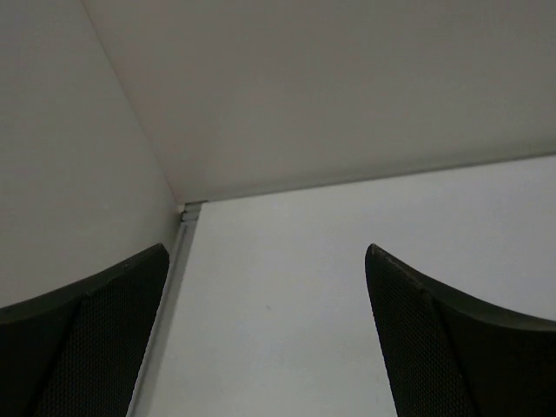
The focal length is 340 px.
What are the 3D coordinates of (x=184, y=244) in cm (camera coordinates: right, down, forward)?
(-17.6, 6.2, 64.3)

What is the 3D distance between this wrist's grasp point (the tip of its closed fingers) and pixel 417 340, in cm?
7.5

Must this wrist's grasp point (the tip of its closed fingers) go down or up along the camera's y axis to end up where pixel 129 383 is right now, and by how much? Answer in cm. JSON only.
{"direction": "down", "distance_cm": 3.9}

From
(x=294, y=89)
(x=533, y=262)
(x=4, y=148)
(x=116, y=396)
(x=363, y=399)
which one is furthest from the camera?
(x=294, y=89)

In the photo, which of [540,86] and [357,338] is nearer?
[357,338]

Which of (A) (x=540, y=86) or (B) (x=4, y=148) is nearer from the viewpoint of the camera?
(B) (x=4, y=148)

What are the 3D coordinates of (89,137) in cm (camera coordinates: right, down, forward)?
(-27.4, -10.7, 49.0)

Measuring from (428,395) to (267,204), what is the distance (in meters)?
0.614

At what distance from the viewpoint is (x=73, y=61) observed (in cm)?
47.4

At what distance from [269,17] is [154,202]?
1.303 feet

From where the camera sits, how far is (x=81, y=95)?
48.3 centimetres

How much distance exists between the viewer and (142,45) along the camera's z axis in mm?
548

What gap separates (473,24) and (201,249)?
0.590m

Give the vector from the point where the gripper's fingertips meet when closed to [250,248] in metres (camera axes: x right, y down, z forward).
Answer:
(-0.042, 0.049, 0.456)

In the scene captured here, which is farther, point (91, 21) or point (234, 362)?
point (91, 21)

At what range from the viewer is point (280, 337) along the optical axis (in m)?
0.469

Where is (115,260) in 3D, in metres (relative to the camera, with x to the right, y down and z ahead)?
(-0.251, 0.075, 0.523)

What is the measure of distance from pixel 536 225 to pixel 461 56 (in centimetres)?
30.7

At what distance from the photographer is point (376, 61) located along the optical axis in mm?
577

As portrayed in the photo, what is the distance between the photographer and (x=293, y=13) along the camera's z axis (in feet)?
1.718

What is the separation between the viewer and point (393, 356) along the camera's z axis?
0.358ft

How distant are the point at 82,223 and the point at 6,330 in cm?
45.1

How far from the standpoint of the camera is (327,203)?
0.664m

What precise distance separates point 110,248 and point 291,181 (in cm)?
38.1

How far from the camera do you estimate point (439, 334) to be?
7.8 cm

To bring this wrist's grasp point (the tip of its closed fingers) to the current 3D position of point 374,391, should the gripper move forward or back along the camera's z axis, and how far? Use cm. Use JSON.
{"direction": "forward", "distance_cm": 25.0}

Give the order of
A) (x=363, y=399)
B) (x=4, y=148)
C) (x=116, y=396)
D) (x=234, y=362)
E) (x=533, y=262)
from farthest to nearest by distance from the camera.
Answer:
(x=533, y=262) → (x=234, y=362) → (x=363, y=399) → (x=4, y=148) → (x=116, y=396)
